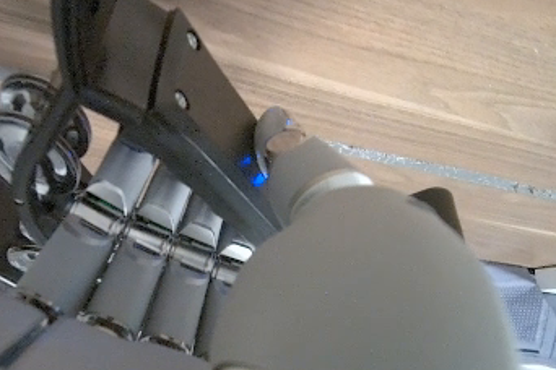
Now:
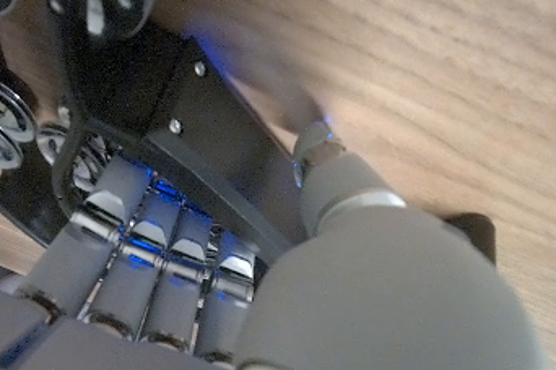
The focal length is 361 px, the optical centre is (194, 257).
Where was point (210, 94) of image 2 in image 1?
moved
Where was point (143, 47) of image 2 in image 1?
moved
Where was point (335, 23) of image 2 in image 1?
out of view
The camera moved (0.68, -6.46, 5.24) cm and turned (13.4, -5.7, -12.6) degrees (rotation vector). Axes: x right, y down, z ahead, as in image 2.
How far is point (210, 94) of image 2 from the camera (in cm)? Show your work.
Match in image 1: it moved, so can't triangulate
Depth ≈ 11.7 cm
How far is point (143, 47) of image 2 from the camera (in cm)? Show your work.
Match in image 1: it moved, so can't triangulate
Depth ≈ 11.0 cm
